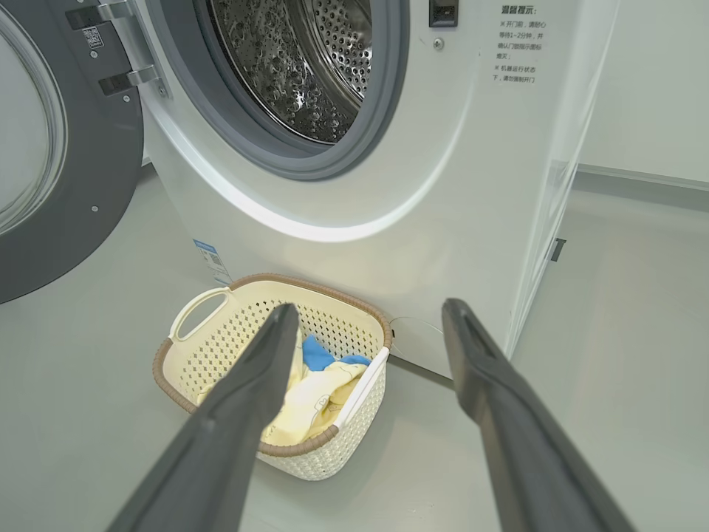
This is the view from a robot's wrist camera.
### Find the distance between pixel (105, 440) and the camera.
21.9 in.

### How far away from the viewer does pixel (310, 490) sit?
18.1 in.

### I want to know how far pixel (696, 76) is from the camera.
24.7 in.

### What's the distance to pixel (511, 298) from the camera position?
14.3 in.

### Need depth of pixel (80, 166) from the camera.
17.8 in.

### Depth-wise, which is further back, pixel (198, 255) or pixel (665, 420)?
Pixel (198, 255).

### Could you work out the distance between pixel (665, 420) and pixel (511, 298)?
12.7 in.

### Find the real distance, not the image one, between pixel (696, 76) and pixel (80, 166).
39.9 in.

